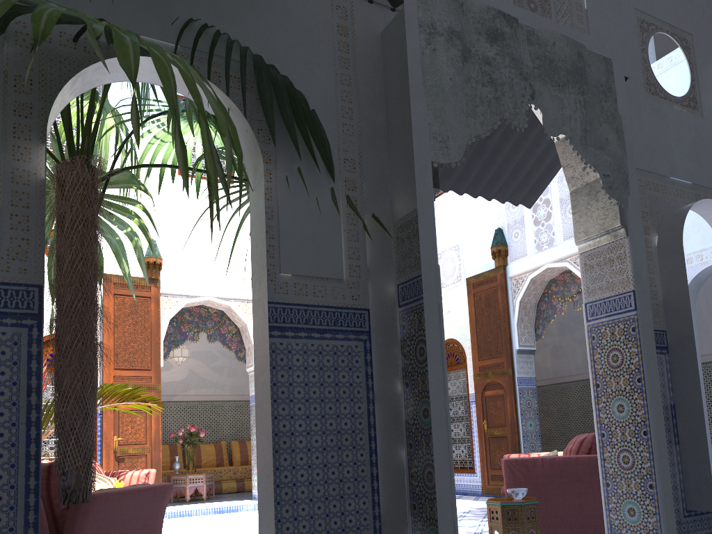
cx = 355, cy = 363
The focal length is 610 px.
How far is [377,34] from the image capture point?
2.57m

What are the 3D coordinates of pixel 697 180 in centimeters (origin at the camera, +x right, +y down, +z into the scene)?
(200, -107, 356)

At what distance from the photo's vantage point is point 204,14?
2.17m

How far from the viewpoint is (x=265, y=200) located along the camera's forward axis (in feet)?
7.20

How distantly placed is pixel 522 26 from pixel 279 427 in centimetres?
197

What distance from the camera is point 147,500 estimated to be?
2.65 m

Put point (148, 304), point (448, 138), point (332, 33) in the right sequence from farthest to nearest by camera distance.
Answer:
point (148, 304)
point (332, 33)
point (448, 138)

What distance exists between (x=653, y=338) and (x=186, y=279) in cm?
520

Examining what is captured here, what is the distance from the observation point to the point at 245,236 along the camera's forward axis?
7.14 metres

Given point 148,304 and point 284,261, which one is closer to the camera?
point 284,261

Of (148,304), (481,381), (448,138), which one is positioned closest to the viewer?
(448,138)

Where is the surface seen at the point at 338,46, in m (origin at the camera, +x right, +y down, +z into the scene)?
(-0.07, -1.27, 2.45)

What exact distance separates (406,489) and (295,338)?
72 cm

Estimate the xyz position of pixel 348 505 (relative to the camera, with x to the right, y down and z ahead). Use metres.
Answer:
(-0.03, 0.51, 2.19)

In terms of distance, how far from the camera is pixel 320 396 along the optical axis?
2192mm

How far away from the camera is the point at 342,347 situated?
226 cm

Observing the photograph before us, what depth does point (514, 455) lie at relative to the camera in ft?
14.4

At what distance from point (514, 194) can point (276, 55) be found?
1982 mm

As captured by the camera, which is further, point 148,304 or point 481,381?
point 481,381

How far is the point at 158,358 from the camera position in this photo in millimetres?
6398

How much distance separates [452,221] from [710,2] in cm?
384

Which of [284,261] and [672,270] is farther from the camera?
[672,270]

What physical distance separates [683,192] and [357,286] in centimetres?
230
